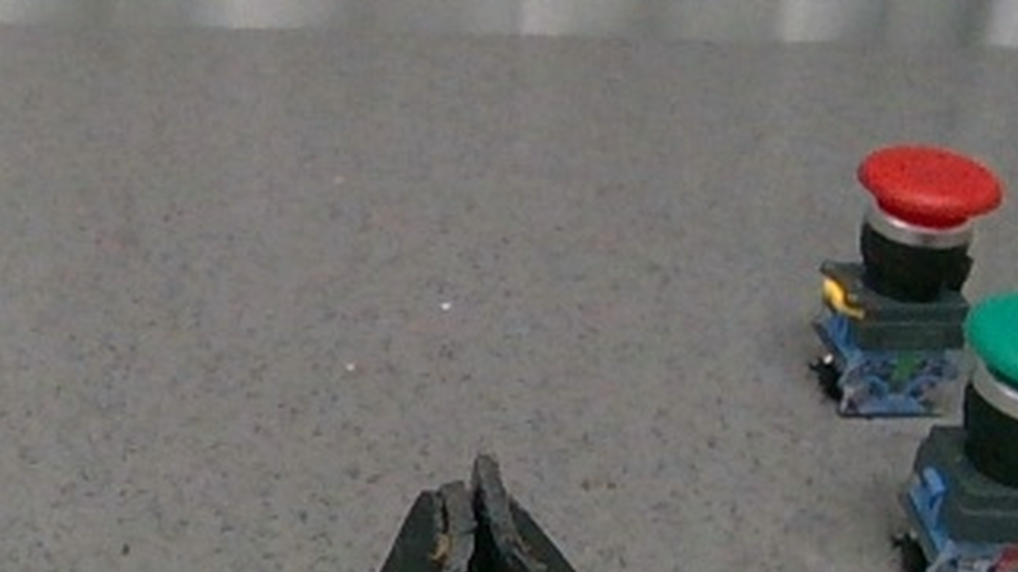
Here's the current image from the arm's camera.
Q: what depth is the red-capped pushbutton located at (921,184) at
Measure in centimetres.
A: ~35 cm
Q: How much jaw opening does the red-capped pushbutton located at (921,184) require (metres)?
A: ~0.03 m
